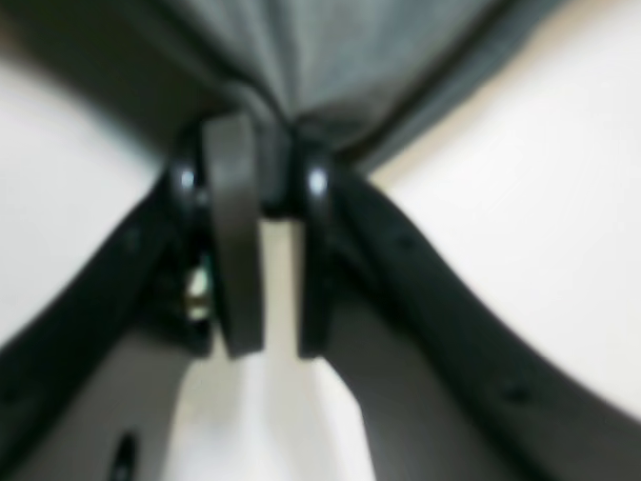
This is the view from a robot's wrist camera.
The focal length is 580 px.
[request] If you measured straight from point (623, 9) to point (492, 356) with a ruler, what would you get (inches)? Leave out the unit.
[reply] 5.0
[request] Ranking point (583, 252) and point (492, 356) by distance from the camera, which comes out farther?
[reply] point (583, 252)
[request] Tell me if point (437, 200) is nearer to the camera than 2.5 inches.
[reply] No.
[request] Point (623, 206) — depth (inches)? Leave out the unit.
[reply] 6.1
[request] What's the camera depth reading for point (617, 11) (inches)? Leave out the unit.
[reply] 5.9
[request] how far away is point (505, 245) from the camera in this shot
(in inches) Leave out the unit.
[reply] 5.8
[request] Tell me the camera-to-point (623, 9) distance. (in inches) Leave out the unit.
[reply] 5.9
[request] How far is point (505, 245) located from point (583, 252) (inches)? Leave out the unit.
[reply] 0.9
